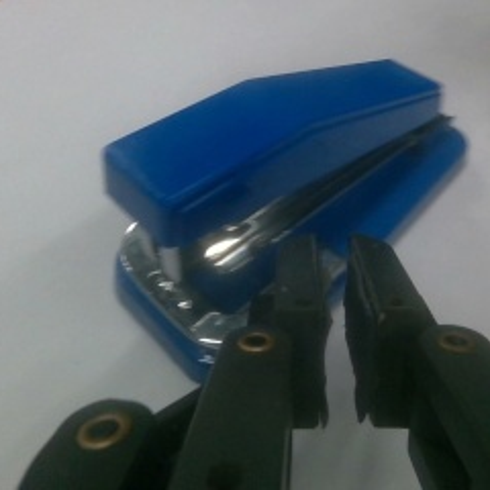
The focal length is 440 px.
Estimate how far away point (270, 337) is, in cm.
7.1
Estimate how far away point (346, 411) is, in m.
0.12
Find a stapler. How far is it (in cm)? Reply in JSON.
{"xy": [313, 152], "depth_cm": 10.8}
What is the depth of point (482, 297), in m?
0.14
